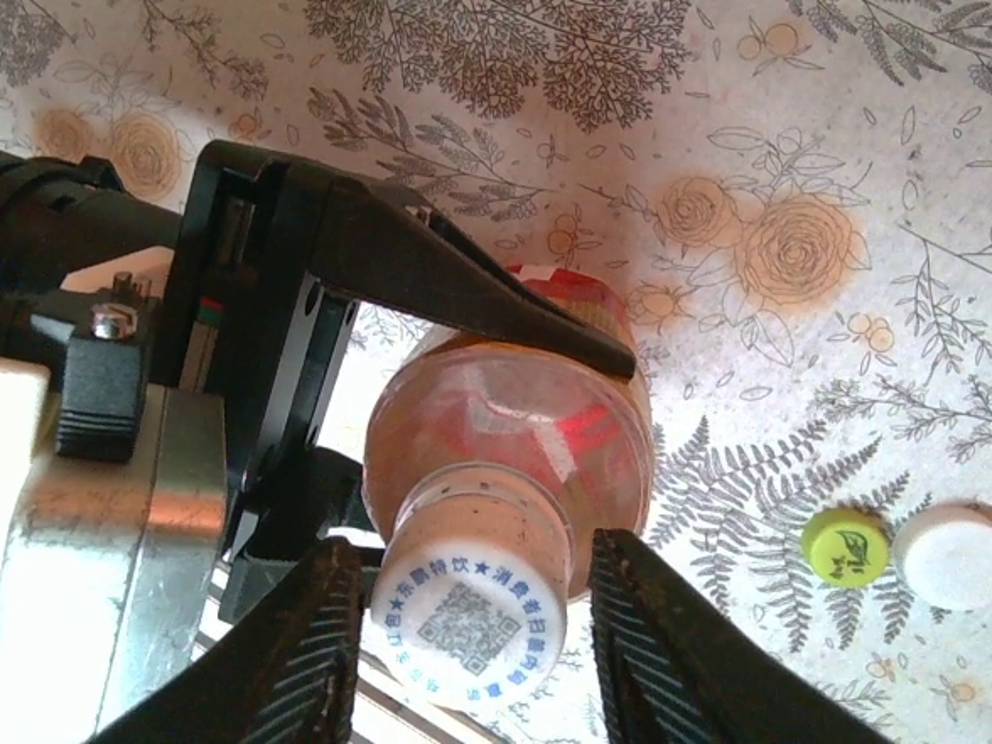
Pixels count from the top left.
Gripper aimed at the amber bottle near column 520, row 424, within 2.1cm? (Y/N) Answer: Y
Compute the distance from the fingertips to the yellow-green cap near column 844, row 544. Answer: 22.5cm
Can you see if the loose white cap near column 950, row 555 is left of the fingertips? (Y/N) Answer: N
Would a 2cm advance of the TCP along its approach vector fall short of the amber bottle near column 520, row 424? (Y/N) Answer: Y
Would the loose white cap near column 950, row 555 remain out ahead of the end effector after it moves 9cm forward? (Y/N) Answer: Y
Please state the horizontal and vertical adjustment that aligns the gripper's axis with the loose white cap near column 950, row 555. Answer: 18.7cm right and 11.6cm down
